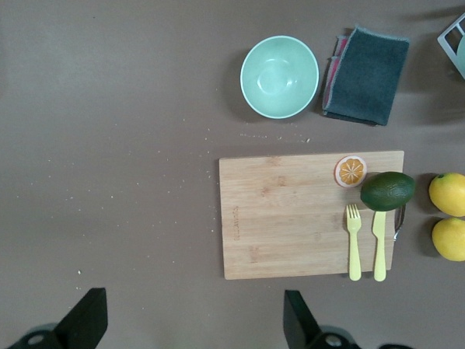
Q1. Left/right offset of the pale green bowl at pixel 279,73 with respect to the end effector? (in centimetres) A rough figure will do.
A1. right by 12

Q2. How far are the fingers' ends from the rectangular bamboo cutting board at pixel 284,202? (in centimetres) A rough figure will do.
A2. 41

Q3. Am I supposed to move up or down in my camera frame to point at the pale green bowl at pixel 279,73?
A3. up

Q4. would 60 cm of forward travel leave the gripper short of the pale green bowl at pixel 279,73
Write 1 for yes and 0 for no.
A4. 0

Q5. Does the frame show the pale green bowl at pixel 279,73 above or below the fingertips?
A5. above

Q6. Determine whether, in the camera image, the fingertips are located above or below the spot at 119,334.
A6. above

